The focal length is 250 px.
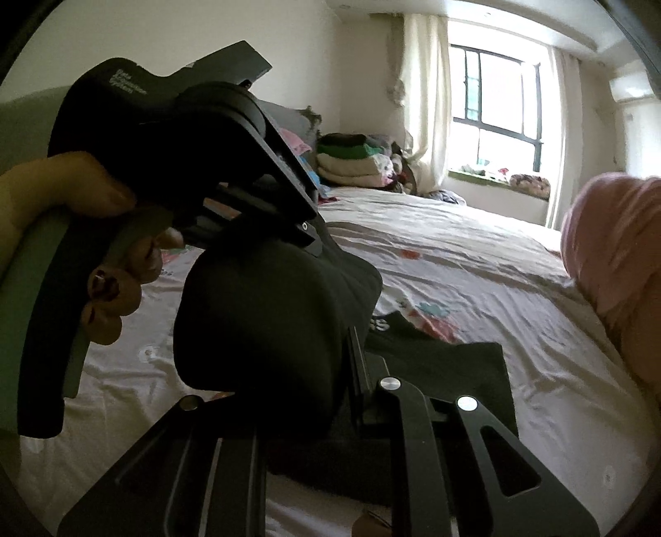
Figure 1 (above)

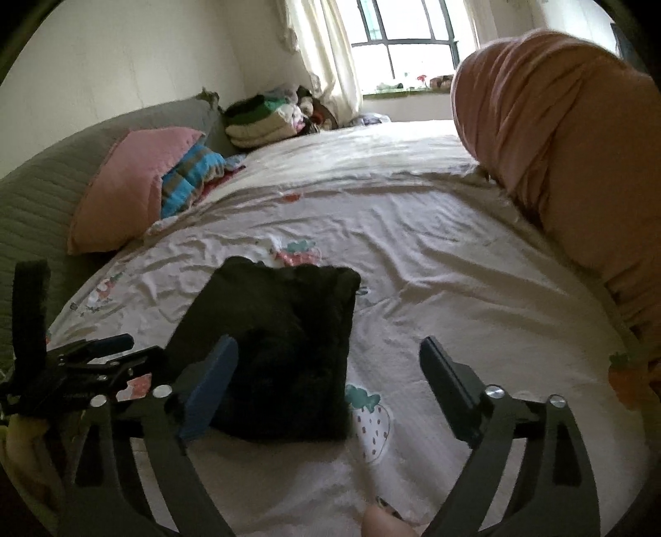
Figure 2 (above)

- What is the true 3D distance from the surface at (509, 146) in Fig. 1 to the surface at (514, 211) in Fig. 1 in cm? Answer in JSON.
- {"estimate_cm": 108}
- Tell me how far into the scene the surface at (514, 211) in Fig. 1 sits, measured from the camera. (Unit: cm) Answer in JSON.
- {"estimate_cm": 215}
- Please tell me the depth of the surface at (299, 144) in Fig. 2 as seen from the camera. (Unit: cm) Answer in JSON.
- {"estimate_cm": 130}
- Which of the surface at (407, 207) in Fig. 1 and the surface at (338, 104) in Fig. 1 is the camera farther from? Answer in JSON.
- {"estimate": "surface at (338, 104) in Fig. 1"}
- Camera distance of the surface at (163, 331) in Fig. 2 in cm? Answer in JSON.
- {"estimate_cm": 34}
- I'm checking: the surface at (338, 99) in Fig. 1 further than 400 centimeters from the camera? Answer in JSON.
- {"estimate": false}
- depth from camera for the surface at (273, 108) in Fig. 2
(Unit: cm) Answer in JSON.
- {"estimate_cm": 149}
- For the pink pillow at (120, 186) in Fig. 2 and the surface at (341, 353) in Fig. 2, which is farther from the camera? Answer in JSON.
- {"estimate": "pink pillow at (120, 186) in Fig. 2"}
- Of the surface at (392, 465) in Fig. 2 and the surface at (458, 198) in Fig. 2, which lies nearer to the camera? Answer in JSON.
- {"estimate": "surface at (392, 465) in Fig. 2"}
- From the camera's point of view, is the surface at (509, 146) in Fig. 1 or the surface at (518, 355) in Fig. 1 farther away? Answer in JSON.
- {"estimate": "surface at (509, 146) in Fig. 1"}
